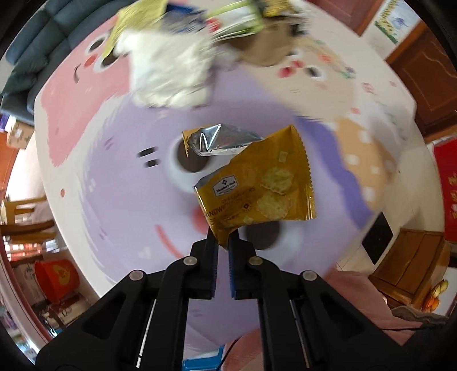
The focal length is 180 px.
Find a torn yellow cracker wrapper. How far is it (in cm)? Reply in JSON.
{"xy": [257, 188], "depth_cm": 8.4}
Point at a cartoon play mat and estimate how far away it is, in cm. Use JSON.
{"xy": [120, 182], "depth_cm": 14.7}
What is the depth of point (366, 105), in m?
0.145
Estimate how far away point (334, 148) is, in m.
0.140
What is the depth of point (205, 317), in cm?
12.7
